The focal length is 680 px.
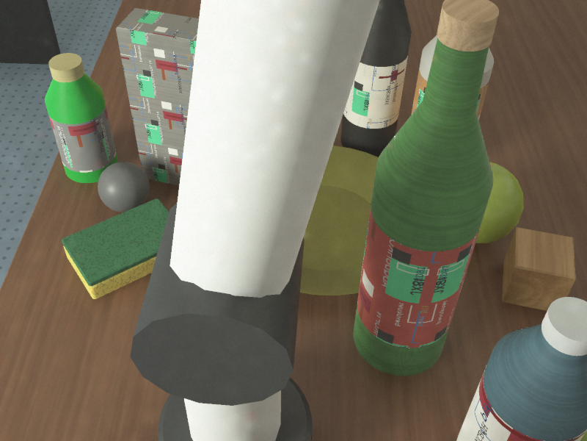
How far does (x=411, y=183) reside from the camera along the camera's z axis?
415 mm

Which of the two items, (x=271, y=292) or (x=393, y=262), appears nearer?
(x=271, y=292)

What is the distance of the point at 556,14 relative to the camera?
3.196 ft

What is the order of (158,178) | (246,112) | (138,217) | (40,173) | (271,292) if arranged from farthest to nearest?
(40,173) > (158,178) > (138,217) > (271,292) > (246,112)

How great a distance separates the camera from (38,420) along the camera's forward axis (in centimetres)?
51.5

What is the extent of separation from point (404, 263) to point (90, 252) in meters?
0.295

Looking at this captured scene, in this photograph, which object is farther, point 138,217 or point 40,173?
point 40,173

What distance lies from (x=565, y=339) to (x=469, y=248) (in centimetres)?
11.1

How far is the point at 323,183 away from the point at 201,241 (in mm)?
405

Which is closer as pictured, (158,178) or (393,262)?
(393,262)

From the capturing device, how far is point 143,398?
52.9cm

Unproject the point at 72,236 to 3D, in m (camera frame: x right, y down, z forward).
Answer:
(-0.201, 0.014, 0.615)

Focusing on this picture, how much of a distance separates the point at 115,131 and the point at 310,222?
261mm

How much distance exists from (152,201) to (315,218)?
15.9 cm

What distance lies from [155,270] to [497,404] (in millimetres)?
216

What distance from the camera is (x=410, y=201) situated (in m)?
0.418

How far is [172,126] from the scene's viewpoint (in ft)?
2.119

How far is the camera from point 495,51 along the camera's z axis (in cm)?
90.1

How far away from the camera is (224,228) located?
0.294m

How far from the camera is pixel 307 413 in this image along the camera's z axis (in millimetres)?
486

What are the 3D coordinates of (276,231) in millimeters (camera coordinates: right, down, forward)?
(-8, 5, 297)

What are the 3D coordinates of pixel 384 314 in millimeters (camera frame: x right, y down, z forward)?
(67, 70, 502)

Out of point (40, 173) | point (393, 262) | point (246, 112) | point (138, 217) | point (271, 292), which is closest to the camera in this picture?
point (246, 112)
